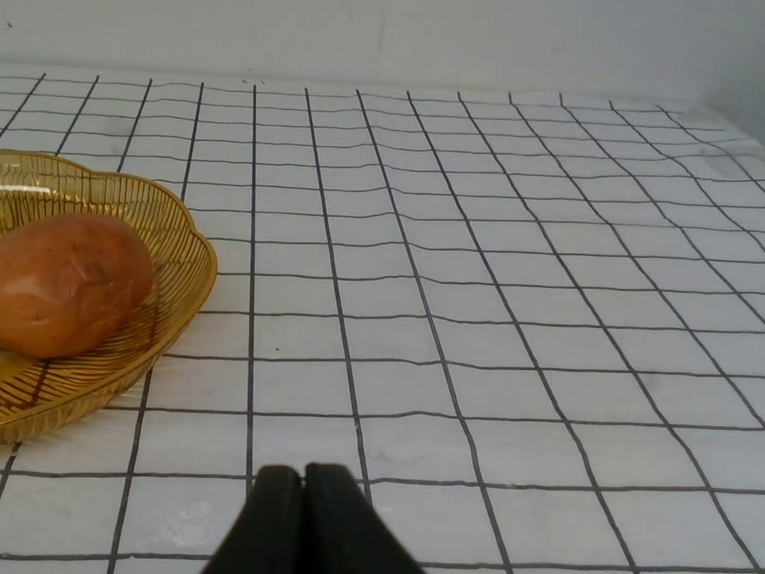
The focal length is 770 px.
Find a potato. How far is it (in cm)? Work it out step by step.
Pixel: (59, 283)
Edge pixels: (10, 232), (107, 338)
Span in the image = √((107 - 10)² + (338 - 232)²) = 144 px
True span ≈ 6.4 cm
Depth = focal length × true span / span in the image = 770 × 6.4 / 144 = 34.2 cm
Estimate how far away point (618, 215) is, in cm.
52.8
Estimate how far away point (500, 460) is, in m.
0.330
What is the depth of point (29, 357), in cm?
35.6
